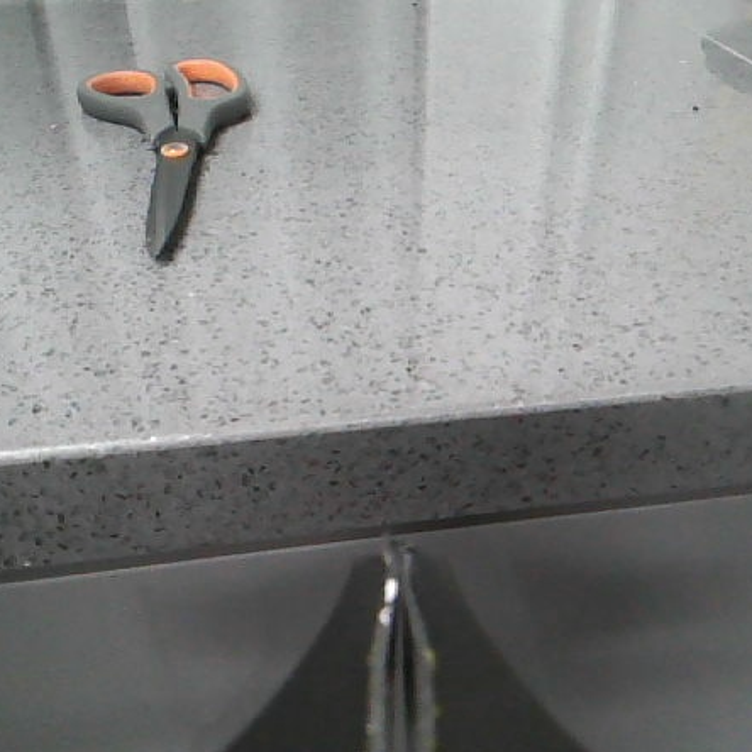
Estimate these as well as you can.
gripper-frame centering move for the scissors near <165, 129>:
10 centimeters to the left and 5 centimeters up.
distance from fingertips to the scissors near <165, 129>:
30 centimeters.
